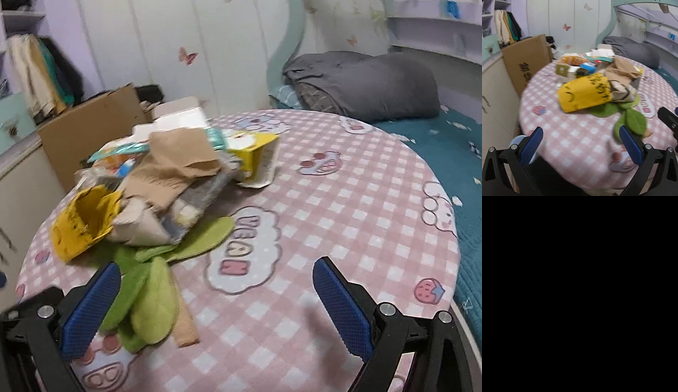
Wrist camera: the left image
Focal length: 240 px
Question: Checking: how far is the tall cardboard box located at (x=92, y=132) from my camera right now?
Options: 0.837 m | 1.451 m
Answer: 0.837 m

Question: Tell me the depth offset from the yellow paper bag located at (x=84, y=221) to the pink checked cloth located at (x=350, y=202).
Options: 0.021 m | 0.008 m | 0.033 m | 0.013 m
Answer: 0.033 m

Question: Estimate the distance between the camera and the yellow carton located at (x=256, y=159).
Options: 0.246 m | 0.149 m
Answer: 0.246 m

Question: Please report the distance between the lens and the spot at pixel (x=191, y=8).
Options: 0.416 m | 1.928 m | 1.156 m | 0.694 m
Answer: 1.156 m

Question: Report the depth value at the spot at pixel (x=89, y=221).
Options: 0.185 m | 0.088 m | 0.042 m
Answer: 0.185 m

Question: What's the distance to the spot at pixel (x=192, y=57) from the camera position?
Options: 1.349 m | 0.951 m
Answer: 1.349 m

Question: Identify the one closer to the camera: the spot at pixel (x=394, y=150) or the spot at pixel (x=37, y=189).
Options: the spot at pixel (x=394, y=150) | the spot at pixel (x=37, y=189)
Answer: the spot at pixel (x=394, y=150)

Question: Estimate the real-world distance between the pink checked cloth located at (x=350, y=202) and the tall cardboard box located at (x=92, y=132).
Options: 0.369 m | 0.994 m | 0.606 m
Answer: 0.994 m

